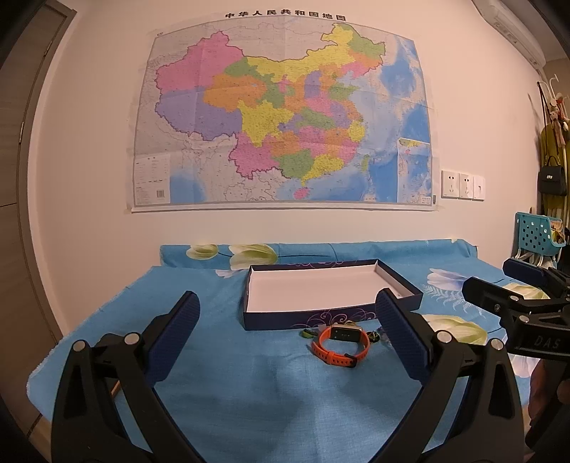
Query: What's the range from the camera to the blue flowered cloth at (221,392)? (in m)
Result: 0.176 meters
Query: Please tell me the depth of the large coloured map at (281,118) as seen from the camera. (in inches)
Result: 20.1 inches
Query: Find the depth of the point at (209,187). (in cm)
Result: 54.3 centimeters
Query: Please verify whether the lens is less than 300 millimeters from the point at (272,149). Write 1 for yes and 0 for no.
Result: 0
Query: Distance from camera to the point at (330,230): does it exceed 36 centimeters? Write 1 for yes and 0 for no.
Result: 1
